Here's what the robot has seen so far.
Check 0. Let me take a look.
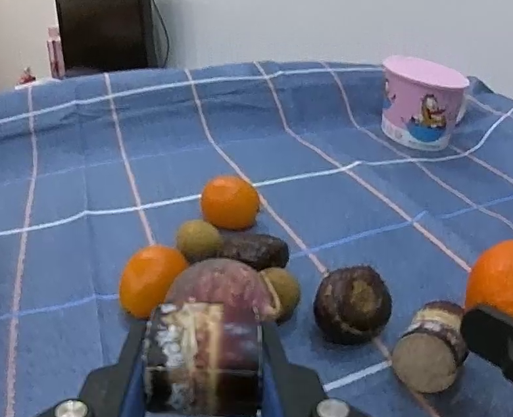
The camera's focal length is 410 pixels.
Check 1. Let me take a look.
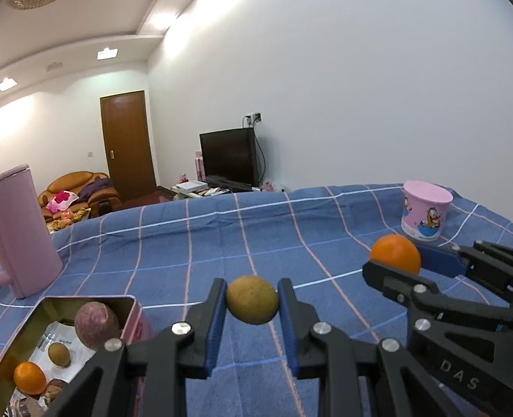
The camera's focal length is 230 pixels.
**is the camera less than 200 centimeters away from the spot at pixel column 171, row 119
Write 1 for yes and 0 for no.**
0

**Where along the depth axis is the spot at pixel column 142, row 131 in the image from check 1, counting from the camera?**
Roughly 382.0 centimeters.

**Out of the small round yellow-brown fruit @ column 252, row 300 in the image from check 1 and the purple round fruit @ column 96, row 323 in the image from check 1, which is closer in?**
The small round yellow-brown fruit sits closer.

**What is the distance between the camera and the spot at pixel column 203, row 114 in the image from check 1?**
That's 228.2 centimeters.

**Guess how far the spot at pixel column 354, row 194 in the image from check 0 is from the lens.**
Close to 31.5 centimeters.

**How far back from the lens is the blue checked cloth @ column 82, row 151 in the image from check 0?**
It's roughly 36.8 centimeters from the lens.

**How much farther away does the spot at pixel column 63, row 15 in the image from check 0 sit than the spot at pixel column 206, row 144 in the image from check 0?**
The gap is 137.3 centimeters.

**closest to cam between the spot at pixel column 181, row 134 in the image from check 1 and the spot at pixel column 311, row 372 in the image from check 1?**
The spot at pixel column 311, row 372 in the image from check 1, it seems.

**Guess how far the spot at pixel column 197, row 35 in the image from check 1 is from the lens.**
Roughly 197.1 centimeters from the viewpoint.

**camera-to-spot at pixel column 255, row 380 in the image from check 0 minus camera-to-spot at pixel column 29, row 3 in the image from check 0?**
Around -219.7 centimeters, I think.

